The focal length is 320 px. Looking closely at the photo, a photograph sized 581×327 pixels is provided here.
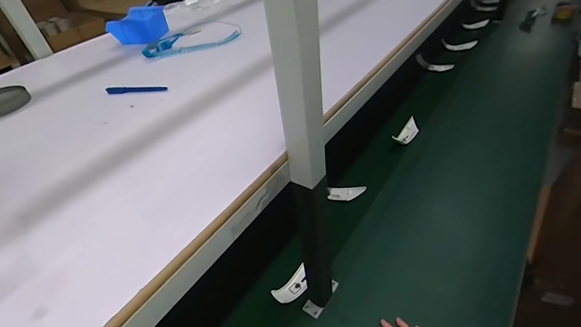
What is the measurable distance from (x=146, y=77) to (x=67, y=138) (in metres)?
0.232

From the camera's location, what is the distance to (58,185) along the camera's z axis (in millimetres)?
476

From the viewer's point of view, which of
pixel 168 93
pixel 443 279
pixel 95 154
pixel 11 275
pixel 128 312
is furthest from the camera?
pixel 443 279

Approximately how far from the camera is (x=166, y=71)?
2.401 ft

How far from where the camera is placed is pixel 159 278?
1.077 feet

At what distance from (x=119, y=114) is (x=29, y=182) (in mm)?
194

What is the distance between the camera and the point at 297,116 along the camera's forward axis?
397mm

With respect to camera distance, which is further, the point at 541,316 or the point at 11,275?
the point at 541,316

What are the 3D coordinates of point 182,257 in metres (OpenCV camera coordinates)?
(-0.117, 0.102, 0.344)

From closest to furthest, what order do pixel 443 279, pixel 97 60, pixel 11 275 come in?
1. pixel 11 275
2. pixel 97 60
3. pixel 443 279

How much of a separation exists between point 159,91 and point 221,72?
0.451ft

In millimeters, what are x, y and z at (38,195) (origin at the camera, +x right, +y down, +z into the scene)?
(-363, 46, 455)

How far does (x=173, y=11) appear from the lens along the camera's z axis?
1073mm

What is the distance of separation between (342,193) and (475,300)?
1.701 feet

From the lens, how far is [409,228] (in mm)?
983

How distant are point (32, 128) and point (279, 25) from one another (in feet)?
1.730

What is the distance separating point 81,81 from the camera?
743 mm

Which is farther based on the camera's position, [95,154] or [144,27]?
[144,27]

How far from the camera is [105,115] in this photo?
0.612 meters

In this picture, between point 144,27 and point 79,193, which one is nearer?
point 79,193

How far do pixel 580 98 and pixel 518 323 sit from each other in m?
1.421

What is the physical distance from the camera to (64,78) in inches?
30.69

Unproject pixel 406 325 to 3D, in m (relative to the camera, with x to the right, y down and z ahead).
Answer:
(0.252, 0.353, 0.687)
